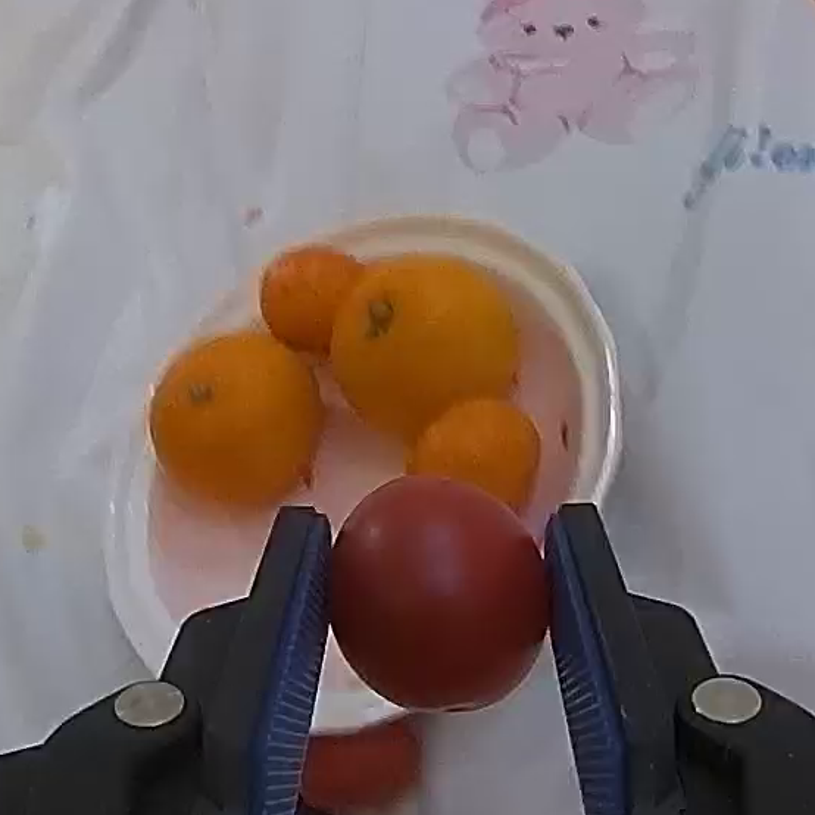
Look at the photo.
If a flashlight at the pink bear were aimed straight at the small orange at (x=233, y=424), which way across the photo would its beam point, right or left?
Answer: left
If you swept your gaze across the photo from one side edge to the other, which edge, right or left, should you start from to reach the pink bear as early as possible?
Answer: right
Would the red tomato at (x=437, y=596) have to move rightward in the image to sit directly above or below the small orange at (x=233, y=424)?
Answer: no
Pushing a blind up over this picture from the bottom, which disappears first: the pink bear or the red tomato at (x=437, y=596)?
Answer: the red tomato
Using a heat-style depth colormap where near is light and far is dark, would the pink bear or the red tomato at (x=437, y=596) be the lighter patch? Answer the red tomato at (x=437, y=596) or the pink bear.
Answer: the red tomato
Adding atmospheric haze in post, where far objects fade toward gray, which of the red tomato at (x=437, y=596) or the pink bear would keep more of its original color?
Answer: the red tomato
